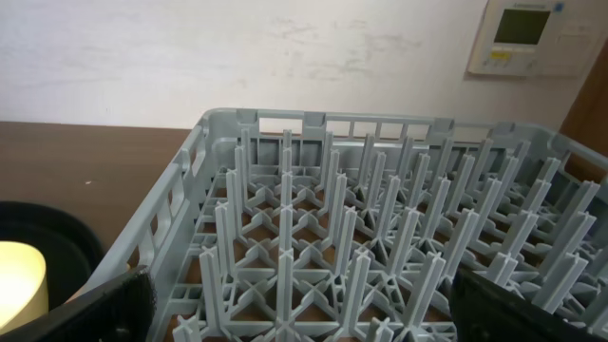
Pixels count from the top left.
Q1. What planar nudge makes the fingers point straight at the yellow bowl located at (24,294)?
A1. 8.0 inches to the left / 4.1 inches down.

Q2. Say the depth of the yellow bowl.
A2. 8.8 inches.

